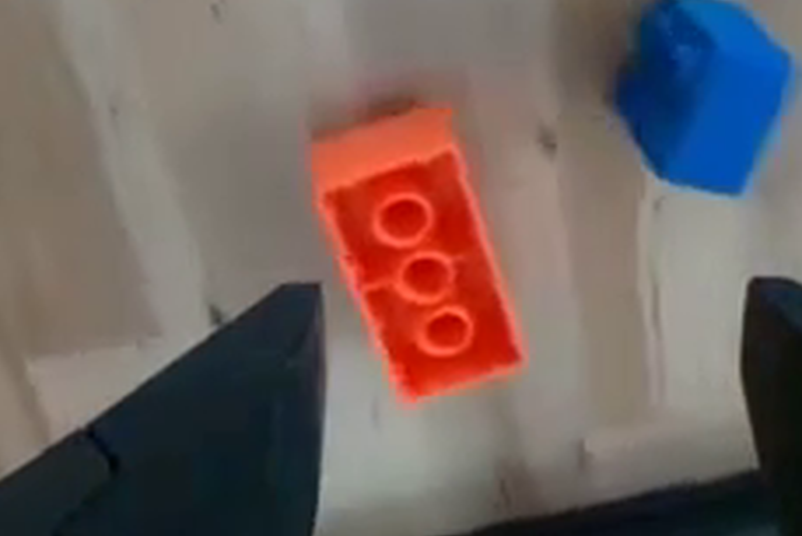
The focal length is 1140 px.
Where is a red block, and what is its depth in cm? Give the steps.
Pixel: (415, 250)
Endpoints: (372, 118), (456, 390)
Span in the image = sqrt((456 - 372)^2 + (390 - 118)^2) = 285 px
Physical span ≈ 6.8 cm
Depth = focal length * physical span / span in the image = 1140 * 6.8 / 285 = 27.2 cm
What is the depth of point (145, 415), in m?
0.077
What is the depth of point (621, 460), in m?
0.323
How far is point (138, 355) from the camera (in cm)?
27.7
